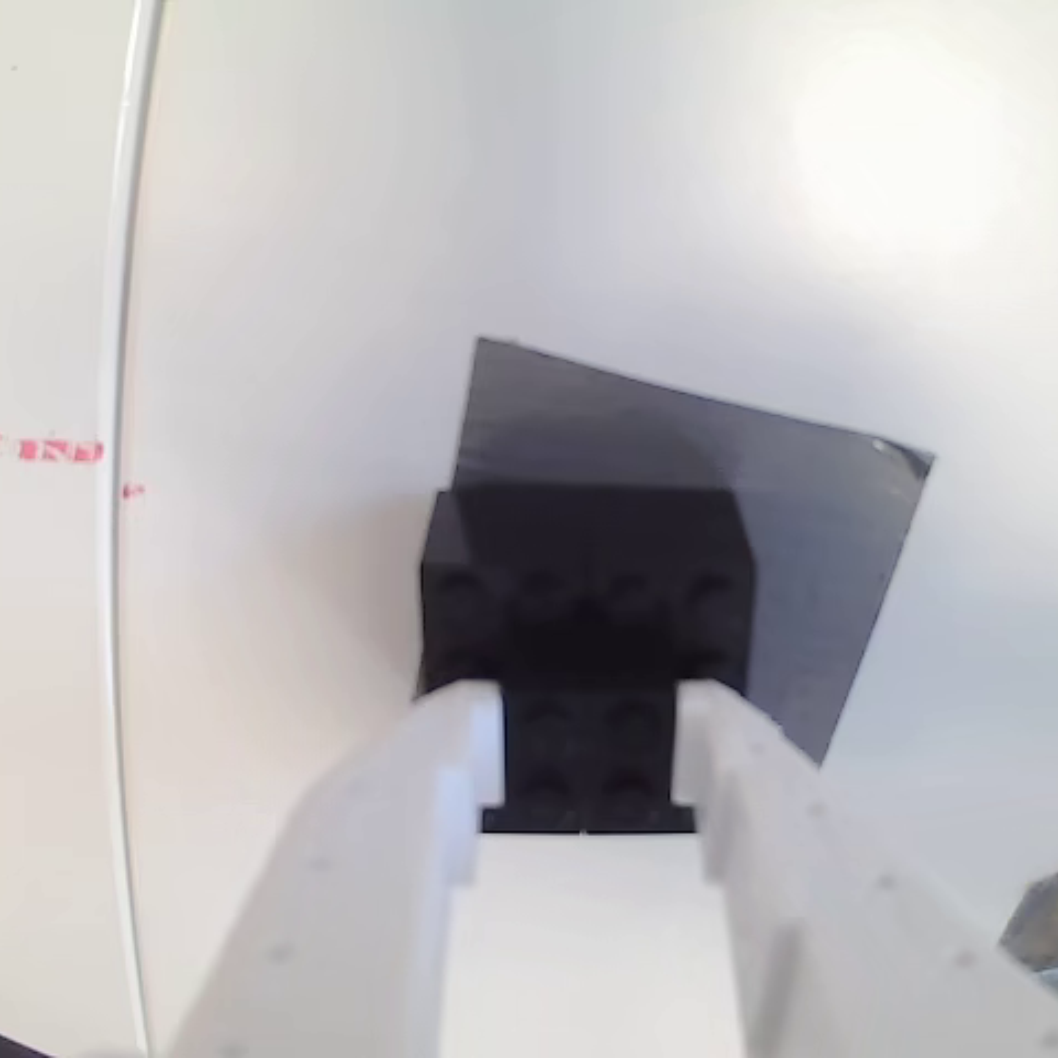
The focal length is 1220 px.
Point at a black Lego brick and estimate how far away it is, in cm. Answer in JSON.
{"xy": [580, 596], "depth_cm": 11.6}
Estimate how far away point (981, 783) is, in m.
0.142
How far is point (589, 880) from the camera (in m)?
0.153
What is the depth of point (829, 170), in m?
0.117
